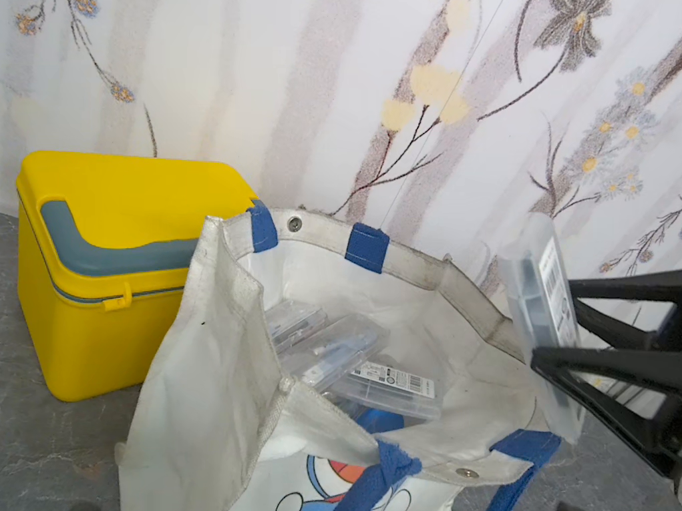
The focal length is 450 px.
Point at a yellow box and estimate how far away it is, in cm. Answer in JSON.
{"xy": [112, 213], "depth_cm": 35.6}
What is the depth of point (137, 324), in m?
0.36
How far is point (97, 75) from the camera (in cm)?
47.8
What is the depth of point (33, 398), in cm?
37.7
